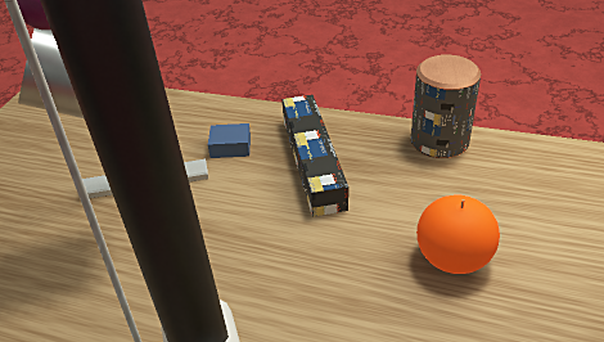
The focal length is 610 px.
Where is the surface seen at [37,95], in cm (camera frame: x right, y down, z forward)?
(-23.1, -6.6, 52.5)

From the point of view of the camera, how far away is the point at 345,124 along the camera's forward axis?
33.22 inches

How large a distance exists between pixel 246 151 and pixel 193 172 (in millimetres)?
77

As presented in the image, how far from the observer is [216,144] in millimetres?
786

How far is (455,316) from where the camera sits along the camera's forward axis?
0.60 metres

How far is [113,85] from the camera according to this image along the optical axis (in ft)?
0.92

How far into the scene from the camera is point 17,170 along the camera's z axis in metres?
0.80

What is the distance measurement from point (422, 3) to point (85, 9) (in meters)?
2.50

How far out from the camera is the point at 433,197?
2.383 ft

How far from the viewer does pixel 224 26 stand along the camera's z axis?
8.318ft

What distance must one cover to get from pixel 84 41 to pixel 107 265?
0.25m

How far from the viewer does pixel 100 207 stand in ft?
2.42

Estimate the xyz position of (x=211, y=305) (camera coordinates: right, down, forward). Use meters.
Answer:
(-0.061, 0.090, 0.409)
